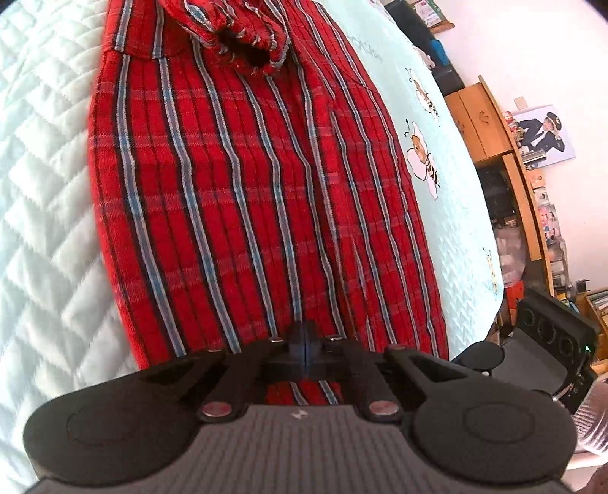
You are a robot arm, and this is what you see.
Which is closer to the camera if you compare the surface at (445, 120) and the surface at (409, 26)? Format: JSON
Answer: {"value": "surface at (445, 120)"}
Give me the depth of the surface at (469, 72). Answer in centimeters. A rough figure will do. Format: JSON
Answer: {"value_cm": 145}
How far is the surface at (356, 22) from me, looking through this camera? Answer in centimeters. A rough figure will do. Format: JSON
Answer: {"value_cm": 39}
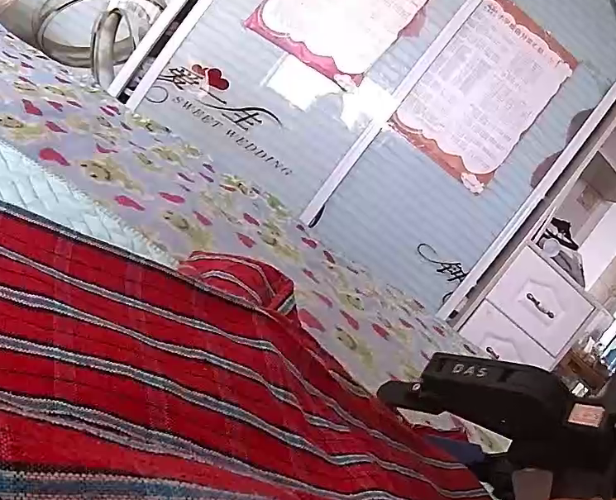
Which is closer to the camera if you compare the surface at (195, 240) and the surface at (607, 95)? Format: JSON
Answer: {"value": "surface at (195, 240)"}
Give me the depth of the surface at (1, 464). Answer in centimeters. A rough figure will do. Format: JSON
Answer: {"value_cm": 9}
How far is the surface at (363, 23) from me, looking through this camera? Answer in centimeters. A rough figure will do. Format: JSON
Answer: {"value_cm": 189}
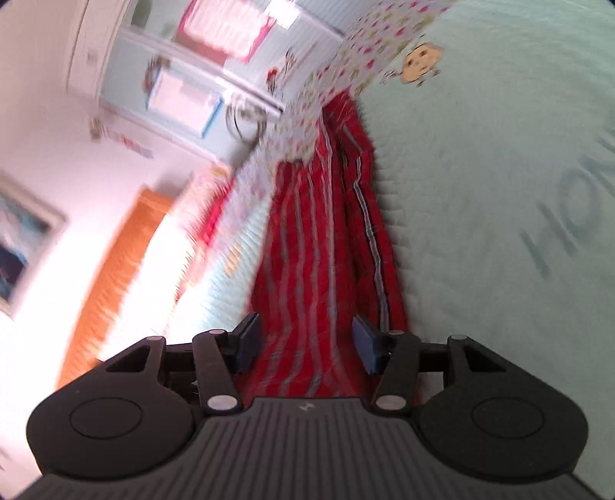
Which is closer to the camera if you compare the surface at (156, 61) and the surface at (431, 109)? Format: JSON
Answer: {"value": "surface at (431, 109)"}
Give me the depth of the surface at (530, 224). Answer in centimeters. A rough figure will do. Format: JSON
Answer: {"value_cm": 12}
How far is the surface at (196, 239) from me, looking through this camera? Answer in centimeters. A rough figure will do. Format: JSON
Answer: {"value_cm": 118}
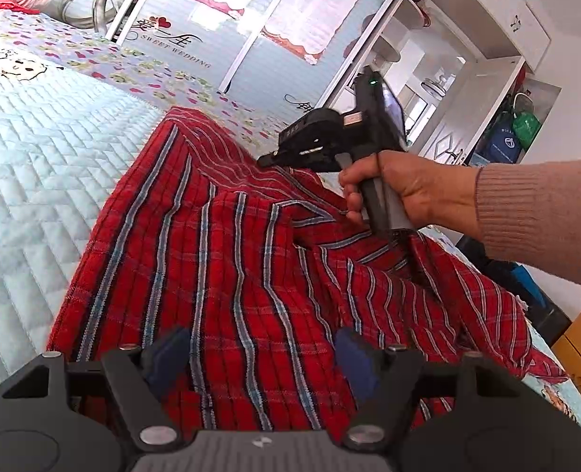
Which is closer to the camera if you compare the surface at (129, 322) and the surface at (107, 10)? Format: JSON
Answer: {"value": "surface at (129, 322)"}
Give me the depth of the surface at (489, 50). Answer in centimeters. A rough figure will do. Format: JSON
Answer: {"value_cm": 240}
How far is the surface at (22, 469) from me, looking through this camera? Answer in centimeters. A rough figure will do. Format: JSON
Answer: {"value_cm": 4}
